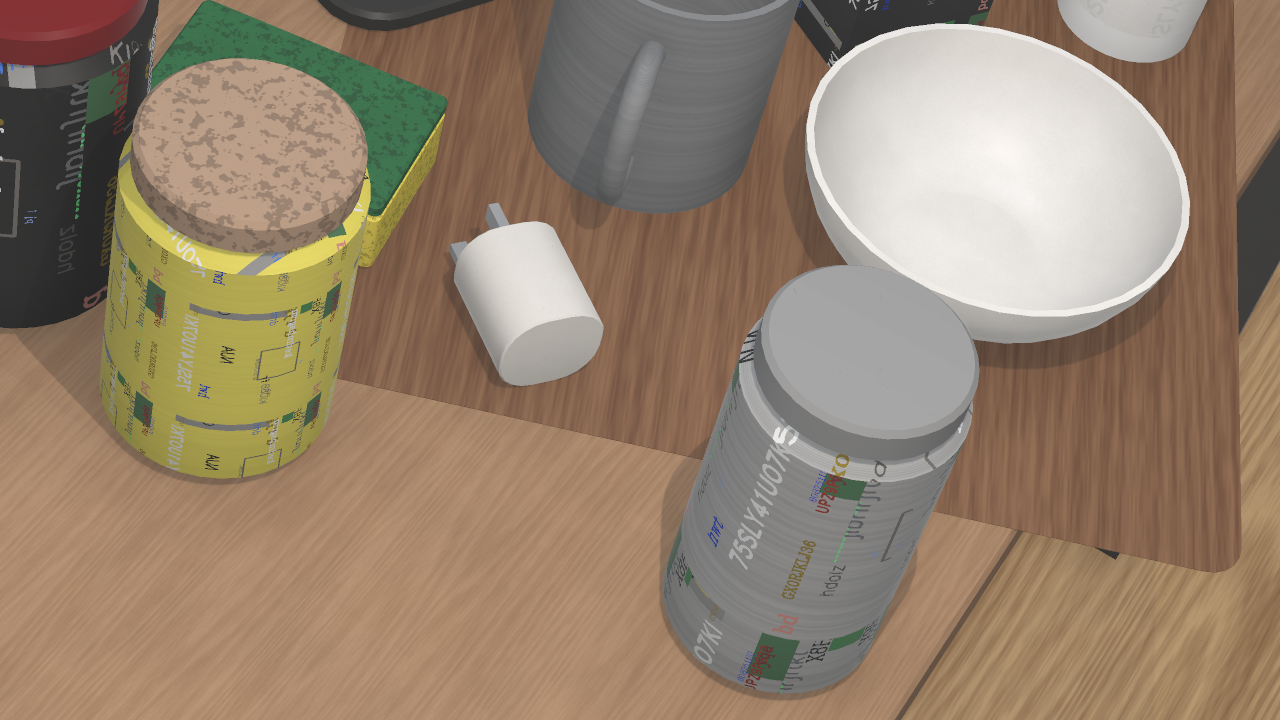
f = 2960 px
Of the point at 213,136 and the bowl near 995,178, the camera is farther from the bowl near 995,178.
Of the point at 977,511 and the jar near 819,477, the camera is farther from the point at 977,511.
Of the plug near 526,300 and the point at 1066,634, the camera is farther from the point at 1066,634.
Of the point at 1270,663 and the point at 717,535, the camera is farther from the point at 1270,663.
